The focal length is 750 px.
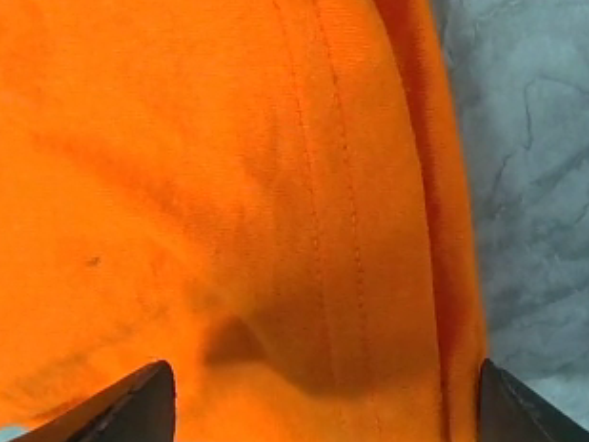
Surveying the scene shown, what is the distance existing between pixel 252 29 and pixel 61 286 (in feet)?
0.248

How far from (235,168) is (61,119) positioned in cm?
3.8

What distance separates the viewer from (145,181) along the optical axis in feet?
0.510

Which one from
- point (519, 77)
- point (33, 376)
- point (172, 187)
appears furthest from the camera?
point (33, 376)

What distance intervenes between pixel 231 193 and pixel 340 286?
0.028 m

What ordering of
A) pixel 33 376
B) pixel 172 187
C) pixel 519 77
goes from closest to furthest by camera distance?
pixel 519 77, pixel 172 187, pixel 33 376

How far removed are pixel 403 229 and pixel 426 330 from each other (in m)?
0.022

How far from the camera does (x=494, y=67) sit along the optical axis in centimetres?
13.0

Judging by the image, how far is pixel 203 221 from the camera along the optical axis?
0.506 feet

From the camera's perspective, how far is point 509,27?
0.127 m

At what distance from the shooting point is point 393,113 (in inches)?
5.26

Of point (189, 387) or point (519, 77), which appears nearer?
point (519, 77)

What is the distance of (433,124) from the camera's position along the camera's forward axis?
133 millimetres

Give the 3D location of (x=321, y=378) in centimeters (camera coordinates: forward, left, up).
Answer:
(15.7, -0.6, -3.3)

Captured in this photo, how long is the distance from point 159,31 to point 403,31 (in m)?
0.045

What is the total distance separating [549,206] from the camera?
0.137m

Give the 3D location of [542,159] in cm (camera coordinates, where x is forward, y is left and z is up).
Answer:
(13.4, -4.5, 1.1)

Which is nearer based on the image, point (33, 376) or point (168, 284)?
point (168, 284)

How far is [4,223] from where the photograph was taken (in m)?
0.171

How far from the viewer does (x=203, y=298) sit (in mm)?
162

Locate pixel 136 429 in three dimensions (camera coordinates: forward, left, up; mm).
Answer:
(123, 26, -34)

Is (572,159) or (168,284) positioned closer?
(572,159)

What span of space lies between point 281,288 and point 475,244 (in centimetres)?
4.0
